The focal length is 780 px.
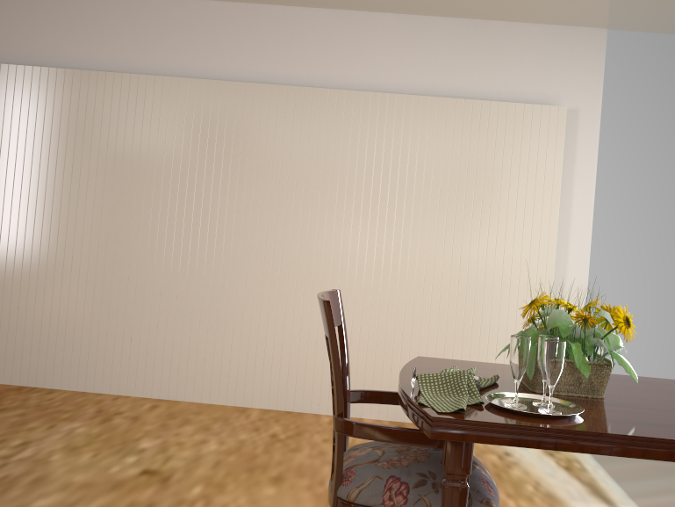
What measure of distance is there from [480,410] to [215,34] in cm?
374

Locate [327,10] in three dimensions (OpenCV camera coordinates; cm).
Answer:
(-6, -149, 470)

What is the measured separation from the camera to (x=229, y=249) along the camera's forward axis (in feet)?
15.4

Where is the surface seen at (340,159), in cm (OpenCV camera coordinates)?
(2, -57, 465)

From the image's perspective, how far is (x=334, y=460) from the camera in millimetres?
1755

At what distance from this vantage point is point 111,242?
4.75m

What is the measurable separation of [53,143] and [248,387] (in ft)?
6.26

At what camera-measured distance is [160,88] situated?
4.71 m

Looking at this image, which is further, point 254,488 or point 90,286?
point 90,286

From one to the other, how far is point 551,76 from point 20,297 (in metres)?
3.50

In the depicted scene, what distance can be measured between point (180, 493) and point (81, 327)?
1920mm

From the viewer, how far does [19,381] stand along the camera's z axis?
15.8 feet

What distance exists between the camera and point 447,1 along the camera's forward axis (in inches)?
171

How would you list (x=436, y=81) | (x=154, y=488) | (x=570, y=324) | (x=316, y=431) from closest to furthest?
1. (x=570, y=324)
2. (x=154, y=488)
3. (x=316, y=431)
4. (x=436, y=81)

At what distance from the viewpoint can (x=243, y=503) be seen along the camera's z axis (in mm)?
3112

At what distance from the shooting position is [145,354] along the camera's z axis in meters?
4.75

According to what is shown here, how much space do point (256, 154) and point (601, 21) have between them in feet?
7.17

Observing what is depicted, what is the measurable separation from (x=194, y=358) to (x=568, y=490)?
228cm

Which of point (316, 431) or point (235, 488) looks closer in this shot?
point (235, 488)

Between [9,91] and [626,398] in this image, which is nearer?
[626,398]

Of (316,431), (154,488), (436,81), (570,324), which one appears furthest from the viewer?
(436,81)

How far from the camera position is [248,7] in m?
4.73

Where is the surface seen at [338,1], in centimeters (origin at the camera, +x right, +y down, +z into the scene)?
(1, -149, 453)
